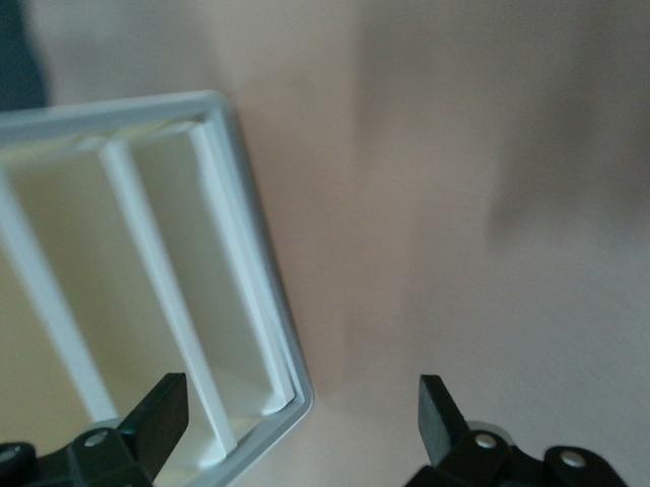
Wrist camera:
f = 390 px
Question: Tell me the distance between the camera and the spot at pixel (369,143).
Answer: 22.8 centimeters

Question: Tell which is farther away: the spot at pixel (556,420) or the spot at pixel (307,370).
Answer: the spot at pixel (307,370)

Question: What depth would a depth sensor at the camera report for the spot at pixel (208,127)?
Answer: 29.0 centimeters

